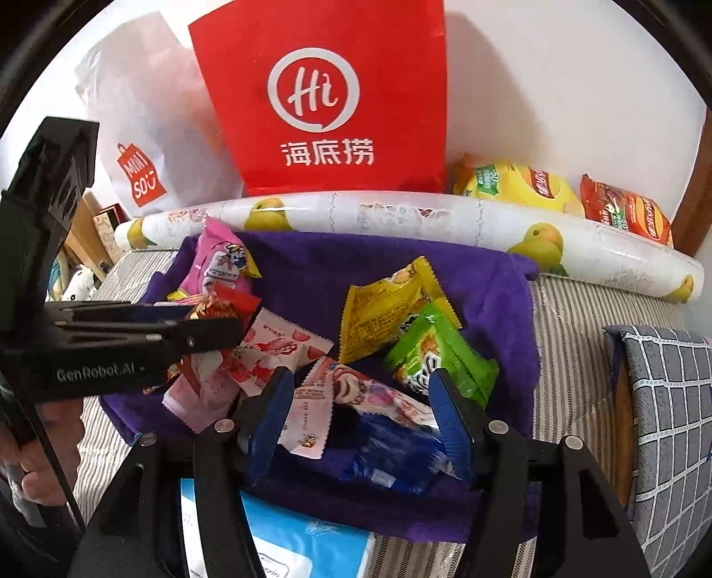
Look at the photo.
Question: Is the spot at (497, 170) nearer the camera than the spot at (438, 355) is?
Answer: No

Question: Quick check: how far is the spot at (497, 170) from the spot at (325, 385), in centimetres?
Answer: 27.4

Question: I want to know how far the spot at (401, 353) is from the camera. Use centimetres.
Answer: 16.8

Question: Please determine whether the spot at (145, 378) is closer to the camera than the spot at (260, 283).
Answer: Yes

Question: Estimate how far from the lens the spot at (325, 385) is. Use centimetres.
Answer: 16.3

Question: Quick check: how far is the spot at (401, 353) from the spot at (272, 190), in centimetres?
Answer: 23.1

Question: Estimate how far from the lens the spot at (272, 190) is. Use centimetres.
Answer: 28.0

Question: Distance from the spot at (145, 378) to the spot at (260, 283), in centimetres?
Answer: 17.6

